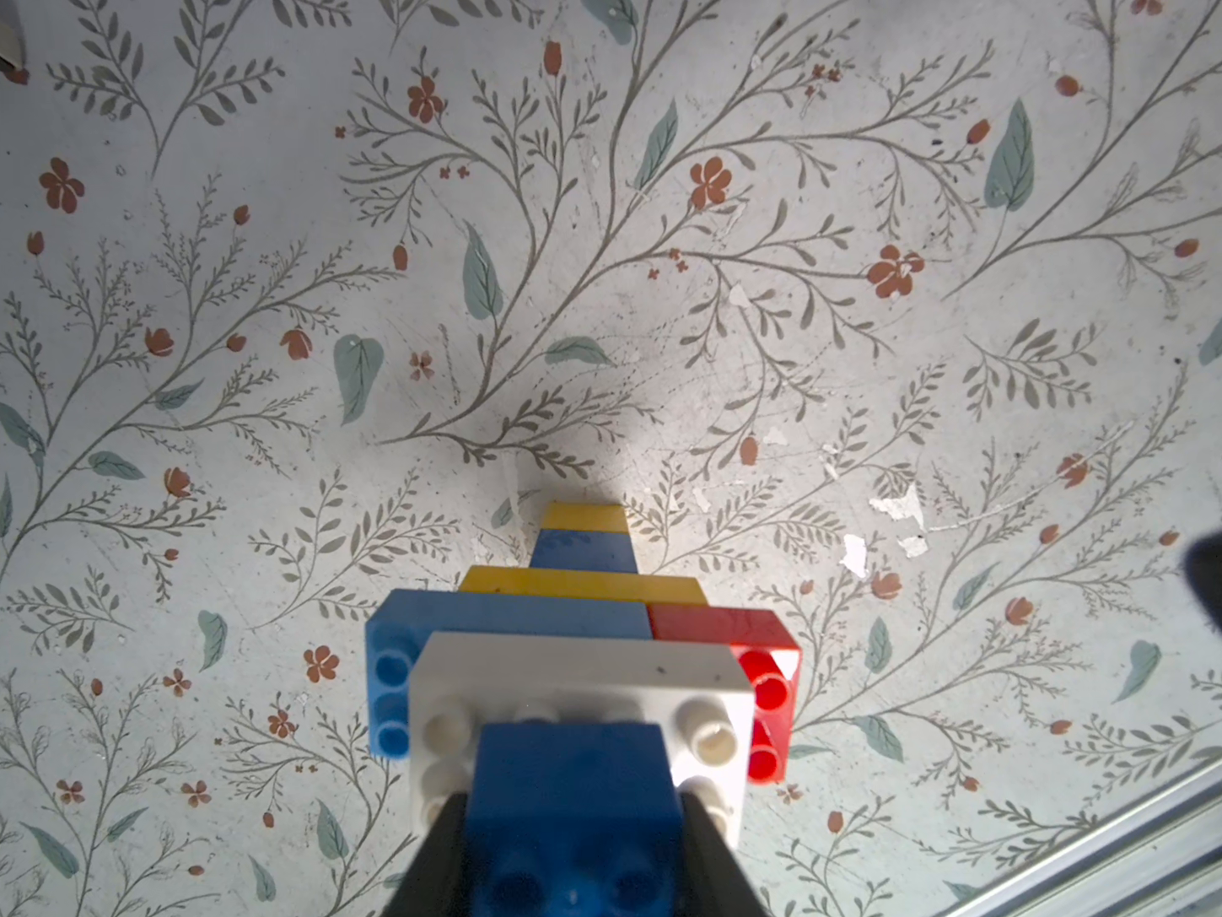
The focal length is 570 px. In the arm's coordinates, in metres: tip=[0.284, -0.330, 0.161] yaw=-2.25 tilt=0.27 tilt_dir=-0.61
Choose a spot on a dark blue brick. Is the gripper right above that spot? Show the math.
Dark blue brick: at (573, 826)
Where the gripper would land: (566, 821)
Error right in the picture ≈ 0.001 m
Error up in the picture ≈ 0.013 m
Picture right, in the arm's axes = (cos(yaw), sin(yaw)) = (cos(-2.25), sin(-2.25)) = (-0.628, -0.778)
Picture up, in the arm's axes = (-sin(yaw), cos(yaw)) = (0.778, -0.628)
Move = error right × picture right + error up × picture up = 0.001 × (-0.628, -0.778) + 0.013 × (0.778, -0.628) = (0.009, -0.009) m
Target = tip + move = (0.284, -0.330) + (0.009, -0.009) = (0.293, -0.339) m
Distance to move = √(0.009² + (-0.009)²) = 0.013 m
Lined up (within 0.02 m)? 0.013 < 0.02, so yes
